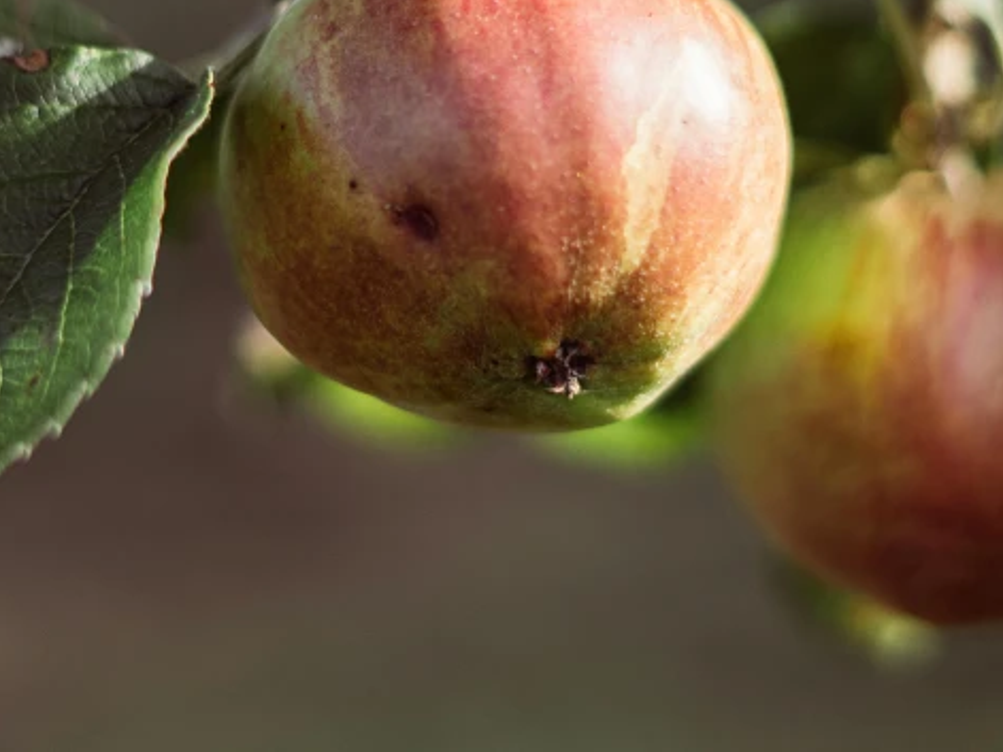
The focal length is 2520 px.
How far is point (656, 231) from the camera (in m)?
0.30
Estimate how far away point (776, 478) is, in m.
0.41
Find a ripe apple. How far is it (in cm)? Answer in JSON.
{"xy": [505, 173], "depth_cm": 29.0}
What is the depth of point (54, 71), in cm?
30.0
